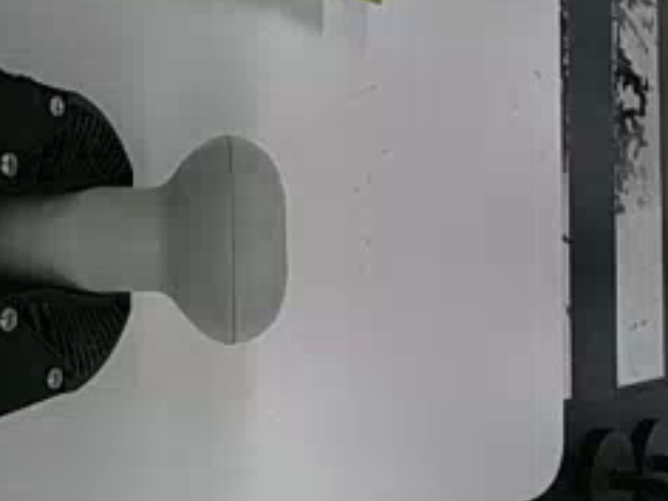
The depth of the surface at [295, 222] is 12.8in.
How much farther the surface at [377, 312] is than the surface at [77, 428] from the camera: 4.4in.
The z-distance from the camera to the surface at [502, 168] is 17.6in.
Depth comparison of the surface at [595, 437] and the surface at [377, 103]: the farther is the surface at [595, 437].
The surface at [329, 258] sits 13.3in from the camera.
